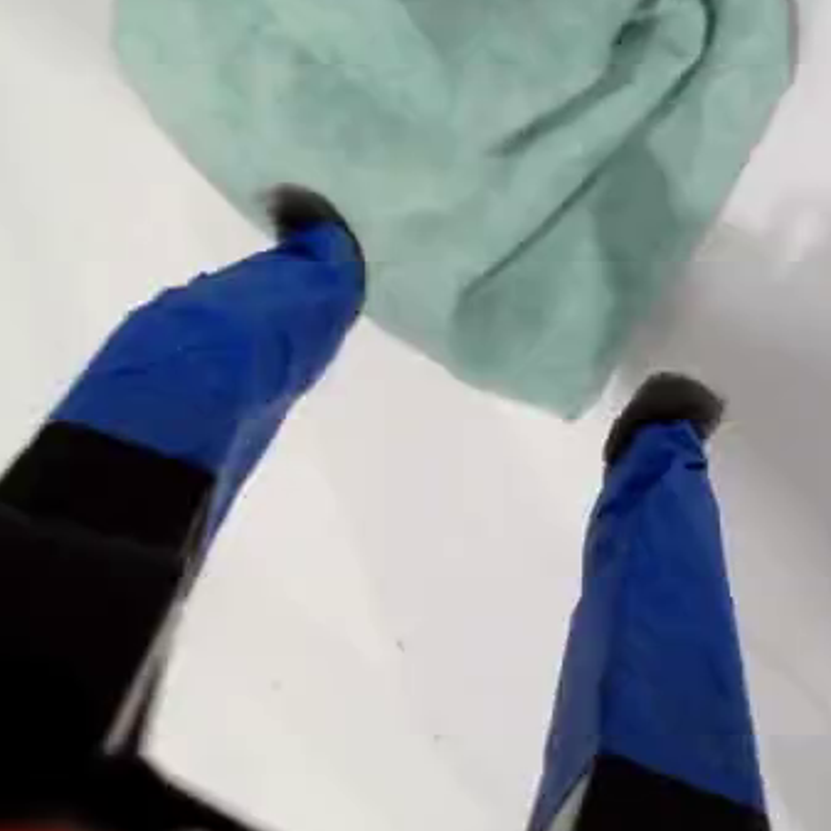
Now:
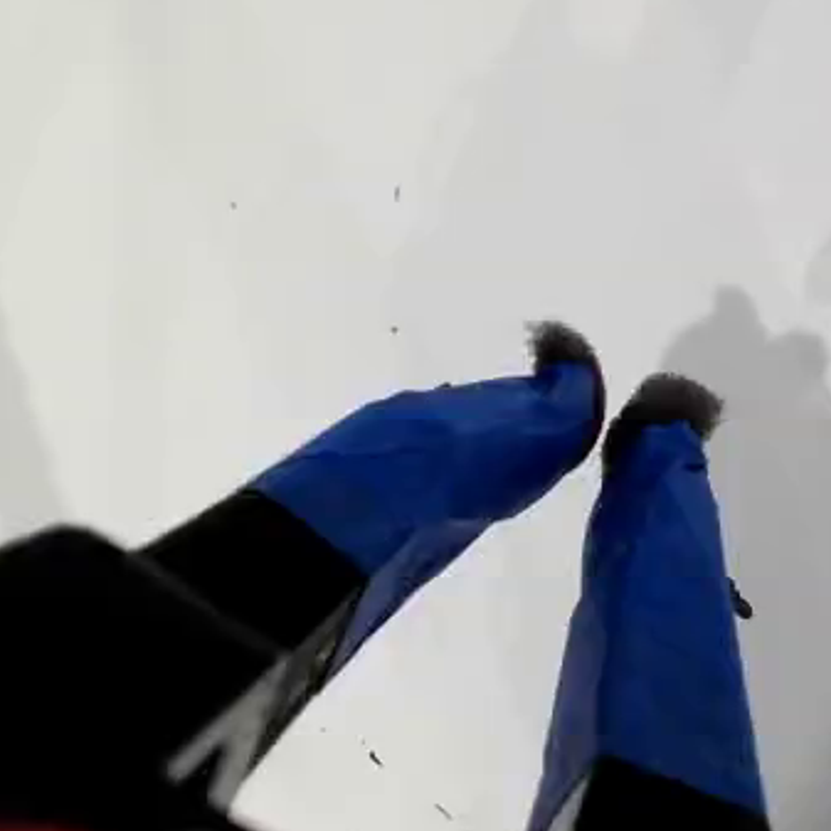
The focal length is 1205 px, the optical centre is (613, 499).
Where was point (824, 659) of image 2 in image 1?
[795, 772]
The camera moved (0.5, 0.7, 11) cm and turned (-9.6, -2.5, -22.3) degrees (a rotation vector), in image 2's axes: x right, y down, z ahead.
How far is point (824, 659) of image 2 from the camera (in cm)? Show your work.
In image 1: (795, 772)
Lens distortion: small
With the camera's turn undone = (795, 772) rotated by (9.6, 2.5, 22.3) degrees = (765, 629)
Shift in x = 765 - 824 = -59 px
Pixels from centre = 765 - 613 = 152 px
Depth = (focal length * move right - pixels from centre * move ahead) / shift = (1205 * 0.5 - 152 * 11) / (-59) = (602.5 - 1672) / (-59) = -1069.5 / (-59) = 18.1 cm
